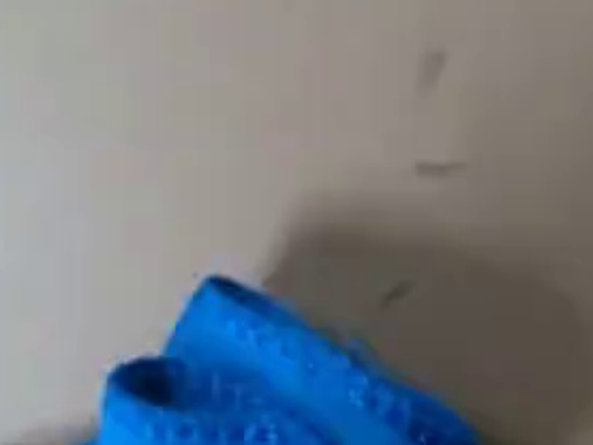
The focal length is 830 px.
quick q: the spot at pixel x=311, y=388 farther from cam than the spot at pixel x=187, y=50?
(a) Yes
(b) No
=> b
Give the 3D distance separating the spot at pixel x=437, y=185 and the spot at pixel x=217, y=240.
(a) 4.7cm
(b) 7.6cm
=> a
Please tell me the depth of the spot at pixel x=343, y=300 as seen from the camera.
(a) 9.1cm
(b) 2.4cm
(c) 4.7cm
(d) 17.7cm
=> d
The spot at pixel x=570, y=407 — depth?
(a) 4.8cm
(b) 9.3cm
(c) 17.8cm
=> c
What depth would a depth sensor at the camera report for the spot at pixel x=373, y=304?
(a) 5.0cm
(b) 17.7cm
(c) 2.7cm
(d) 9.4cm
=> b
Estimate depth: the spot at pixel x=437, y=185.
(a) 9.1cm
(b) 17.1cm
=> b
